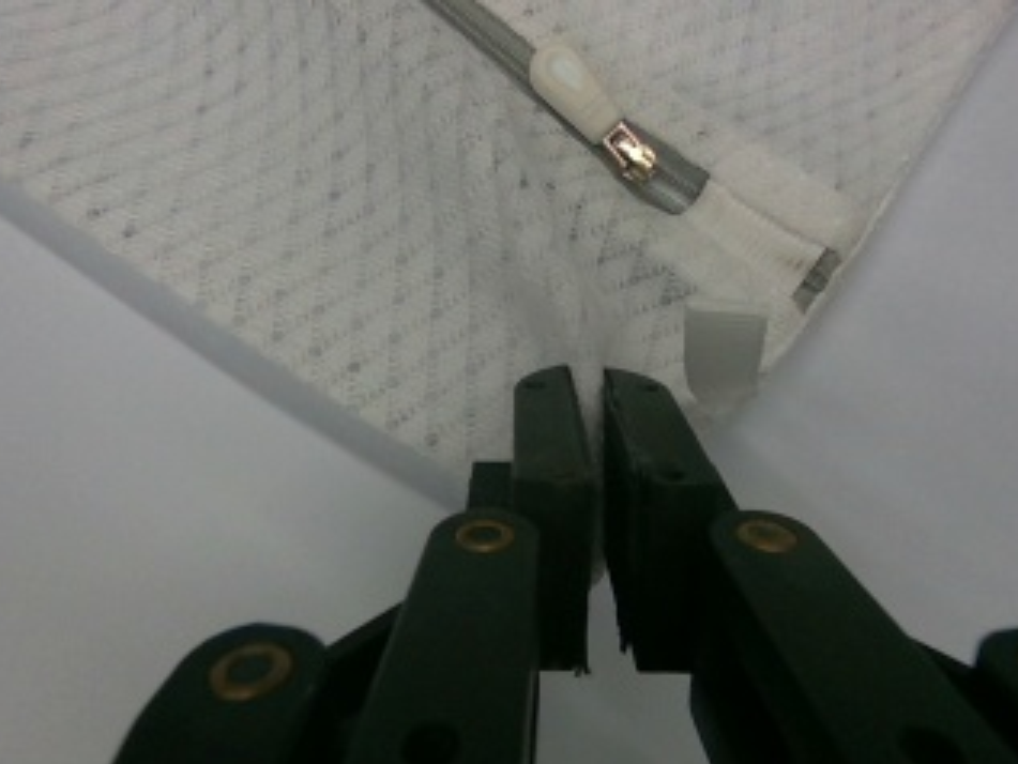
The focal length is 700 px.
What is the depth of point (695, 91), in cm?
13.4
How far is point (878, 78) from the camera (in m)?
0.144
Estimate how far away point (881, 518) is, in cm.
13.0
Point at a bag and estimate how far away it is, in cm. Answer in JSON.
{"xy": [454, 194], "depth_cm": 12.2}
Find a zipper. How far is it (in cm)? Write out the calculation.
Position in the image: (666, 181)
Edge pixels: (550, 112), (589, 69)
Size in pixels = √((589 - 550)² + (112 - 69)²) = 58 px
Real size ≈ 1.0 cm
Depth = focal length · real size / size in pixels = 700 · 1.0 / 58 = 12.1 cm
